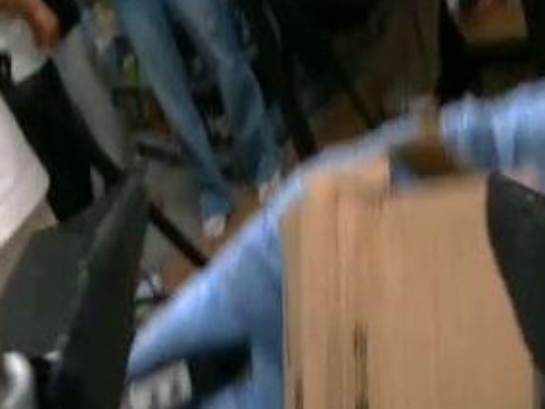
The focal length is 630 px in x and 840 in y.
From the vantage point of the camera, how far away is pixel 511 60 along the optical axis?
6.981ft

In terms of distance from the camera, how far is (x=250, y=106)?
2337 millimetres

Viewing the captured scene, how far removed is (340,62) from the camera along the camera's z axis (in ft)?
7.680

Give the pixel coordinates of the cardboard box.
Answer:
(403, 400)

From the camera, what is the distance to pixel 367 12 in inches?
85.14

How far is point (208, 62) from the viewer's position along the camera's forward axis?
89.76 inches

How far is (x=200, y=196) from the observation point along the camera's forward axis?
100.35 inches
